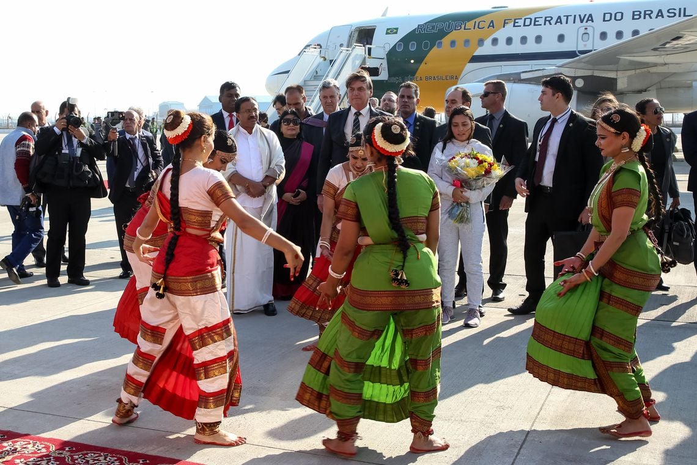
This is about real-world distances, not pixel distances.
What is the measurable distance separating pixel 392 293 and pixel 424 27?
19516 mm

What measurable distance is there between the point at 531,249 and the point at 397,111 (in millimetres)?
1740

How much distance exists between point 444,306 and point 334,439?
8.66 feet

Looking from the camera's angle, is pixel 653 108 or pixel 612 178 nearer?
pixel 612 178

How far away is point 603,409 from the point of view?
3.95 metres

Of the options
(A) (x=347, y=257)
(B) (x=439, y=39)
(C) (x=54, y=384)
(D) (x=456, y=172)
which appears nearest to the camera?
(A) (x=347, y=257)

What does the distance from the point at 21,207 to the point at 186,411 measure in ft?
15.8

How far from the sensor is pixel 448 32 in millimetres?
21062

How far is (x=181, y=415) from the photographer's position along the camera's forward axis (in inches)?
142

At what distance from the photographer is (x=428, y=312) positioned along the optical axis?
129 inches

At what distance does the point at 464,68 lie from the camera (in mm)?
20984

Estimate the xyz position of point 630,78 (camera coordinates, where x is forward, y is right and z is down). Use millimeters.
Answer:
(20344, 8127, -4447)

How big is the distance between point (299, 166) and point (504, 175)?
1.89m

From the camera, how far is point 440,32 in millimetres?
21156

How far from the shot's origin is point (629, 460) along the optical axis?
330 centimetres

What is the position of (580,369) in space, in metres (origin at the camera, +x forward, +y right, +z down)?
(3.51, 1.15, 0.68)

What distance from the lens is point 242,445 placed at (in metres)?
3.54

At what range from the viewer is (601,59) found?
18.4 m

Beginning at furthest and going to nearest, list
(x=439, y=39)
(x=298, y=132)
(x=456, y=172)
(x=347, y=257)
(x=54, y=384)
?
(x=439, y=39)
(x=298, y=132)
(x=456, y=172)
(x=54, y=384)
(x=347, y=257)

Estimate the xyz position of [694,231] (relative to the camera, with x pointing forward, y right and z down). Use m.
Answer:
(6.27, 3.07, -0.01)

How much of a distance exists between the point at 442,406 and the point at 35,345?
3074mm

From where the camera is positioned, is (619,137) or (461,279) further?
(461,279)

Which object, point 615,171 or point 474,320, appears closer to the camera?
point 615,171
